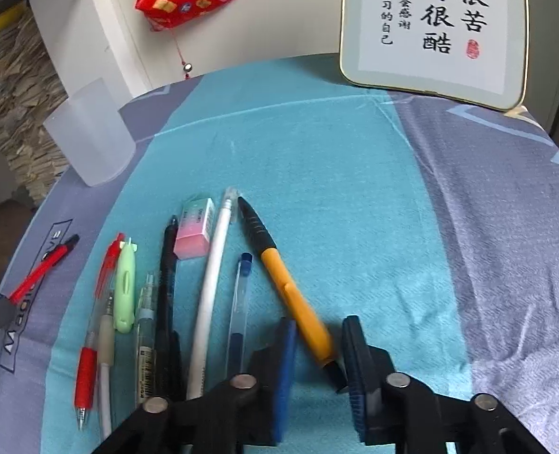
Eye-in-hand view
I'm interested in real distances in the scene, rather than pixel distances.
How far is the spot at (500, 345) away from the spot at (306, 416)? Reply in plain English.
Just about 9.2 centimeters.
Work out how far the spot at (165, 350) is from the camera's viewpoint. Reply in plain English.
12.7 centimeters or so.
depth of the spot at (302, 277)
Reply in plain English.
About 14.5 centimeters.
Please tell me whether the spot at (500, 345) or the spot at (266, 199) is farther from the camera. Reply in plain English.
It's the spot at (266, 199).
The spot at (413, 207) from the spot at (429, 355), distance? Reply in plain English.
I'd say 8.7 centimeters.
